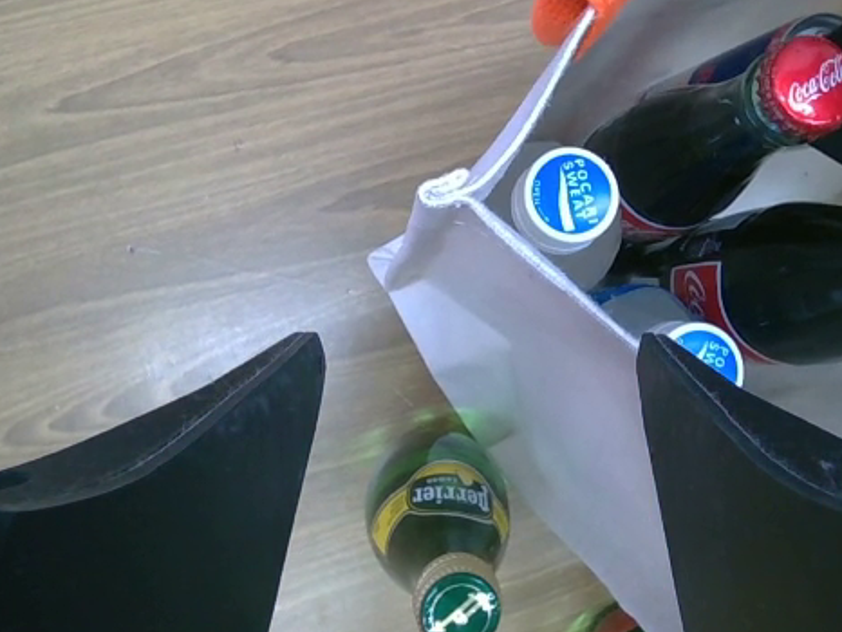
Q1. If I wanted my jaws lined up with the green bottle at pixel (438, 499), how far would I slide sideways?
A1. Left 22 mm.

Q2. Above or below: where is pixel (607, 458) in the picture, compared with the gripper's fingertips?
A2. Below.

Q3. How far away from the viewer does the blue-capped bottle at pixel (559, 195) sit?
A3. Approx. 210 mm.

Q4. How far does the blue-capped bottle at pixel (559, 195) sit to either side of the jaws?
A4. Right 21 mm.

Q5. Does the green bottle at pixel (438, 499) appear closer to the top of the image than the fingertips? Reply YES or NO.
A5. NO.

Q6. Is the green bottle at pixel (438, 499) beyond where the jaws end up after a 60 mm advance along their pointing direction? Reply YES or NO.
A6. NO.

